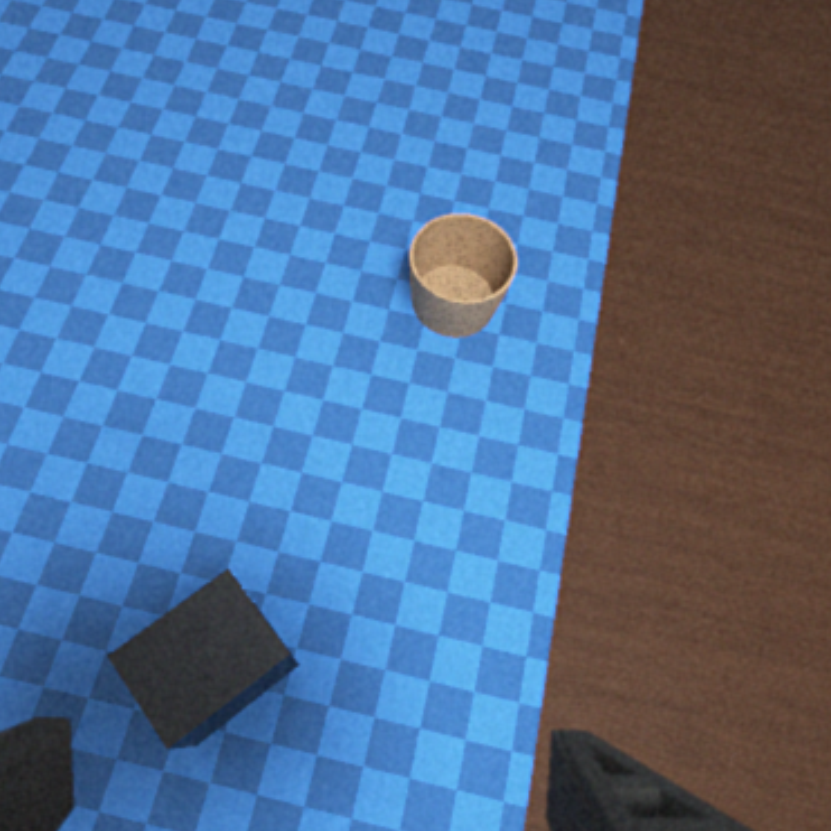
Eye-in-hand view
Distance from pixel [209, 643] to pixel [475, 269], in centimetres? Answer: 29.5 cm
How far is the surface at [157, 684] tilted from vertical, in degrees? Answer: 90 deg
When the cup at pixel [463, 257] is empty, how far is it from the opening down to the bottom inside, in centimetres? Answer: 4.4 cm
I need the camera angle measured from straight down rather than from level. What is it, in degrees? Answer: 25 deg
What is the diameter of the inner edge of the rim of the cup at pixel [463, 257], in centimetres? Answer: 6.1 cm
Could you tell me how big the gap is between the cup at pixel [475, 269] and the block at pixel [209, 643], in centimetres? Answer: 19.8 cm
